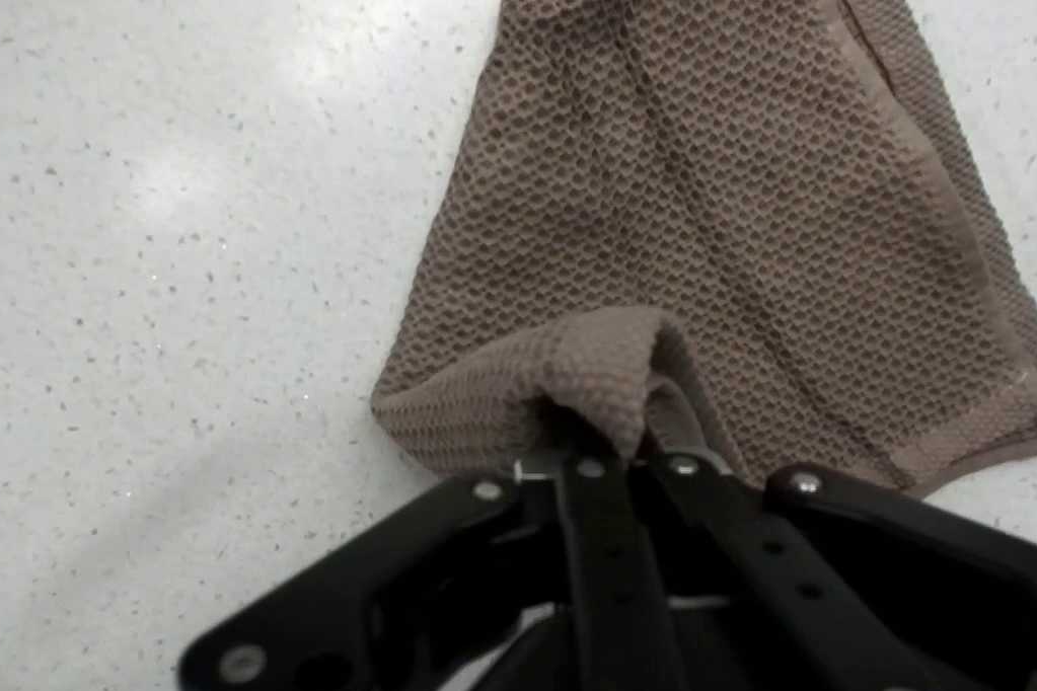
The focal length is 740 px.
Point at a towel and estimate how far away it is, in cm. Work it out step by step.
Location: (718, 203)
Edge pixels: (432, 224), (1011, 254)
Size in pixels = √((1011 − 432)² + (254 − 224)²) = 580 px
True size ≈ 21.1 cm
Depth = focal length × true size ÷ size in pixels = 740 × 21.1 ÷ 580 = 26.9 cm
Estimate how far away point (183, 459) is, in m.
0.269
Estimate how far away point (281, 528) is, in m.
0.274
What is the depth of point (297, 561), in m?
0.276
